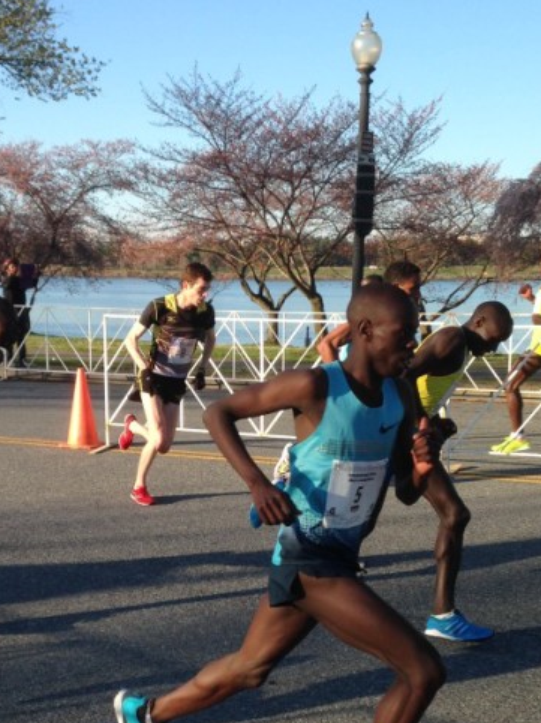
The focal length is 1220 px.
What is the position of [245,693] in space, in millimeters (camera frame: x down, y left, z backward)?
(1477, 111, -5356)

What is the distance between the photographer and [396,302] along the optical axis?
4.03 m

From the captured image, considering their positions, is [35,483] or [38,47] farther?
[38,47]

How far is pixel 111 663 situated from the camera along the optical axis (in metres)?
5.67

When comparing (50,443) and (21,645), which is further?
(50,443)

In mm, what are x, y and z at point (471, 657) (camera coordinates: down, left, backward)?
(1456, -988, -5997)

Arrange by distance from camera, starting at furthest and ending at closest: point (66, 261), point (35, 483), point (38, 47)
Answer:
point (66, 261), point (38, 47), point (35, 483)

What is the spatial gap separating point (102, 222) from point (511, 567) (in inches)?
969

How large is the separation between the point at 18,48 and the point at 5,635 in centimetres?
2183

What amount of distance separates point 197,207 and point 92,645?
889 inches

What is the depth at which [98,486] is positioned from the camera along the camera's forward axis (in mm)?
10883

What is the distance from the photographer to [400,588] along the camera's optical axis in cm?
735

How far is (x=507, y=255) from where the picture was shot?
26067mm

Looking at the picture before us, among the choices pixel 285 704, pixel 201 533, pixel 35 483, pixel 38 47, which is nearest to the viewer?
pixel 285 704

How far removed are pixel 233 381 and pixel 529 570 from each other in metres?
11.5

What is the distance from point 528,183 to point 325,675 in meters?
20.8

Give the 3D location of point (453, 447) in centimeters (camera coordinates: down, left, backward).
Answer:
(92, -193, -1304)

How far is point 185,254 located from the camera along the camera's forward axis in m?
29.9

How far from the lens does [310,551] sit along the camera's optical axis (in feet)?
13.0

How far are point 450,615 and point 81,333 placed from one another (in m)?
17.5

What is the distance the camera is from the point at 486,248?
26.8 meters

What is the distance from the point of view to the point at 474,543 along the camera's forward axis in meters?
8.68
